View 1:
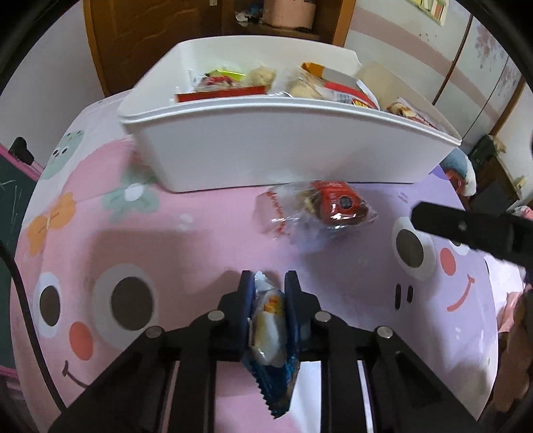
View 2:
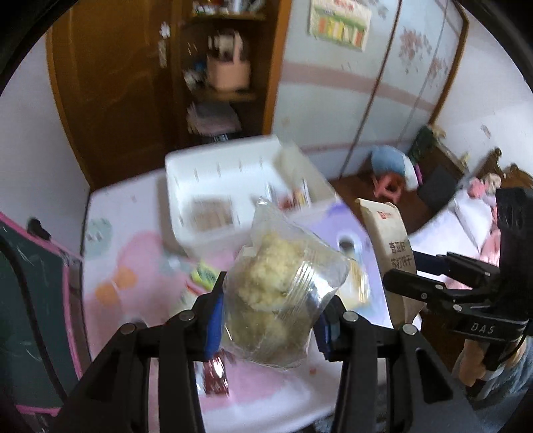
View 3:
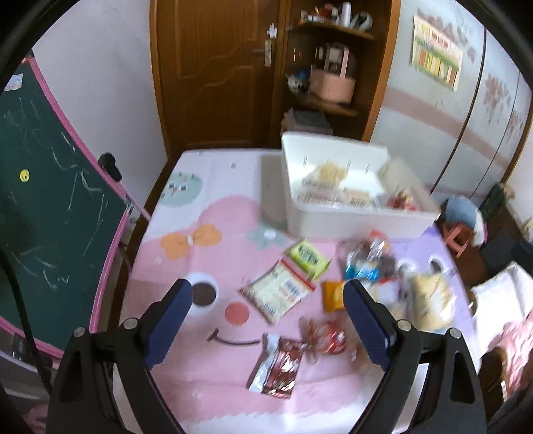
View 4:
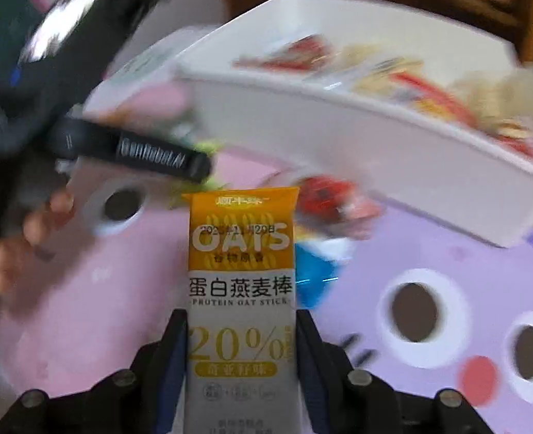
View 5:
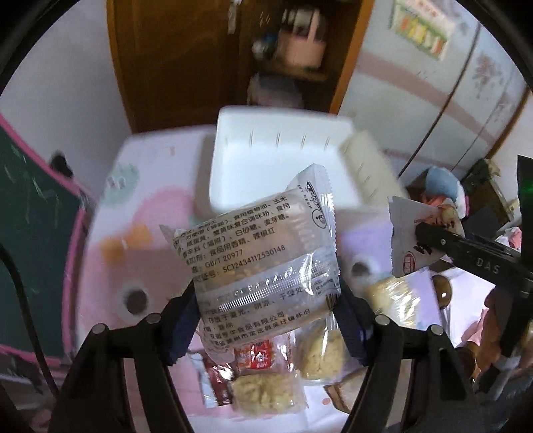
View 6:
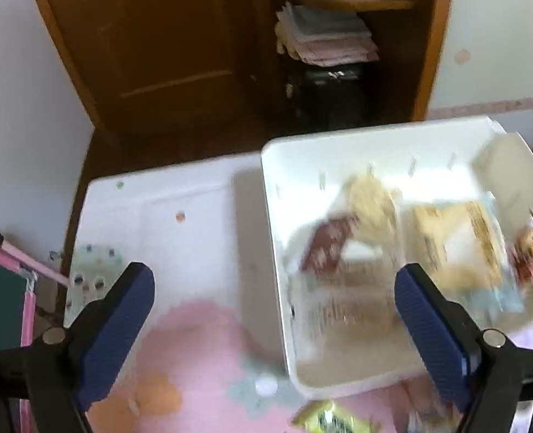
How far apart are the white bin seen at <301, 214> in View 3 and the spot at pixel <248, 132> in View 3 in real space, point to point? 1372 millimeters
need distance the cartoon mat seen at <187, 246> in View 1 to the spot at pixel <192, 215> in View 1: 27 millimeters
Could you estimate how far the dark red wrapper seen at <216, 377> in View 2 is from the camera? 256 millimeters
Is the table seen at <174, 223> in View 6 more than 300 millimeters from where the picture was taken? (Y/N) Y
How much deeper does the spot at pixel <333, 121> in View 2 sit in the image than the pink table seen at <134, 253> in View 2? 748 millimeters
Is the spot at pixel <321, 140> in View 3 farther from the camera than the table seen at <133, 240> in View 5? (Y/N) Y
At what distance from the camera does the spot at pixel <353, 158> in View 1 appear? 149 millimeters
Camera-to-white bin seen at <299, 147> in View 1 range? 134 millimeters
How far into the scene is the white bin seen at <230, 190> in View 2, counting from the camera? 495 millimeters
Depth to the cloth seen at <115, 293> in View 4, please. 205 millimeters
